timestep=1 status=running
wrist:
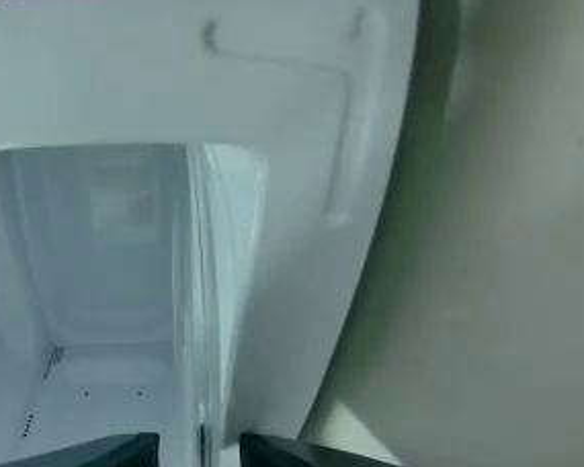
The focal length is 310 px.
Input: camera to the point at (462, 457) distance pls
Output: It's 89 millimeters away.
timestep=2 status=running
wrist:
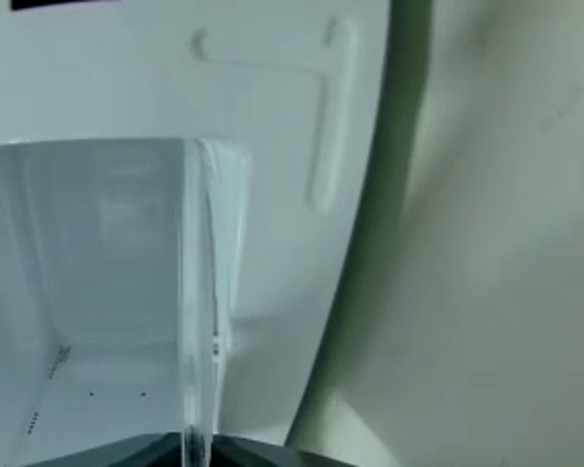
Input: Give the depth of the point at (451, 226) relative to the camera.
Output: The point at (451, 226) sits about 107 millimeters away.
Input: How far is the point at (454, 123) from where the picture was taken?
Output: That's 105 millimeters.
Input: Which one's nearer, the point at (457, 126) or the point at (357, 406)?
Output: The point at (457, 126) is closer to the camera.
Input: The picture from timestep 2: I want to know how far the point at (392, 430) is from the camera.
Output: Looks like 121 millimeters.
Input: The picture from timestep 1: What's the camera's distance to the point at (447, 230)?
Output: 110 millimeters, roughly.
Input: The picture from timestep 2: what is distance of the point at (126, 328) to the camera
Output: Depth: 320 millimeters.
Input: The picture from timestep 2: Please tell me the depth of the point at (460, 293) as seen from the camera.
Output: Its depth is about 102 millimeters.
